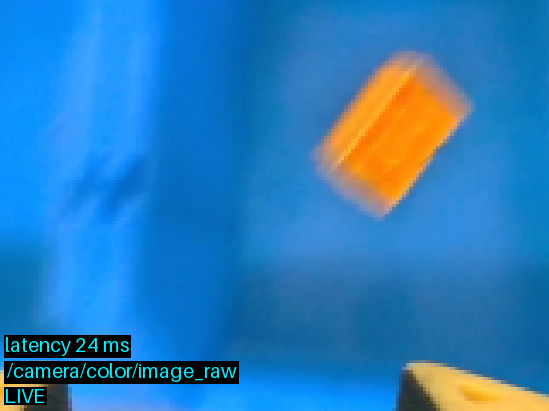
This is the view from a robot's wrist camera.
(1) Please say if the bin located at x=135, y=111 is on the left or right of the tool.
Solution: Going by the photo, left.
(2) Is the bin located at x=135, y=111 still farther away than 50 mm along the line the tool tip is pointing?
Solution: yes
